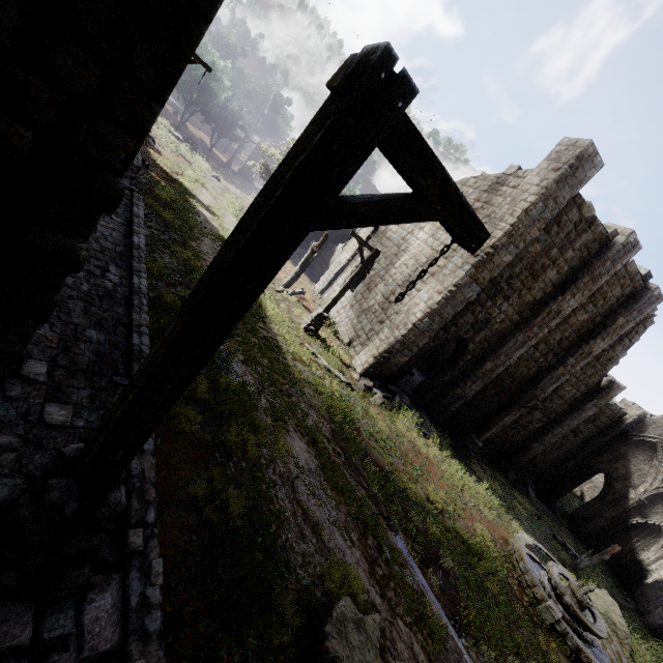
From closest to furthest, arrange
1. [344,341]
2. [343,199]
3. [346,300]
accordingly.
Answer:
1. [343,199]
2. [344,341]
3. [346,300]

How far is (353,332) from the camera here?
1798 cm

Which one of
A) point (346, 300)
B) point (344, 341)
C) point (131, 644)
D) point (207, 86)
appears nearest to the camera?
point (131, 644)

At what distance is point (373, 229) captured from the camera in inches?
845

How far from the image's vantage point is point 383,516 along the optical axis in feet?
26.8

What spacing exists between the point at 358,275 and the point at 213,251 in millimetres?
6757

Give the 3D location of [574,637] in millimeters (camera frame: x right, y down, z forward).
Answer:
(6647, 8376, 9070)

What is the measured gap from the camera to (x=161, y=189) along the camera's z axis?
1697 centimetres

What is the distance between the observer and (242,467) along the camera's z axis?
21.4 feet

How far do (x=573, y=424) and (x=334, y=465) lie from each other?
20201mm

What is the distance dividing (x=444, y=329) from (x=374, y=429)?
6.26m

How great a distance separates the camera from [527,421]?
2067cm

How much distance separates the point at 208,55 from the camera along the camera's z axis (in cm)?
3469

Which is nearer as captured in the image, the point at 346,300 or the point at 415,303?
the point at 415,303

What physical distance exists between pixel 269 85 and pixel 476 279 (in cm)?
6242

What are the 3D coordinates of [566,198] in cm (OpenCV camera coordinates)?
(892, -506, 1260)

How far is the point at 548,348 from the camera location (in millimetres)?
17438

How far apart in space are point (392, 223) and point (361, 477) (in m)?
8.07

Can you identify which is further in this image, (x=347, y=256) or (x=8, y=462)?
(x=347, y=256)

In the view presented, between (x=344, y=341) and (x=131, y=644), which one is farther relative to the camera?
(x=344, y=341)

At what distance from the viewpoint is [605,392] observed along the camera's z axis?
20.1 meters

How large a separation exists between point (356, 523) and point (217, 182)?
29980 mm

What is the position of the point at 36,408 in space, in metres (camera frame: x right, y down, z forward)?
(-3.60, 0.94, 4.05)
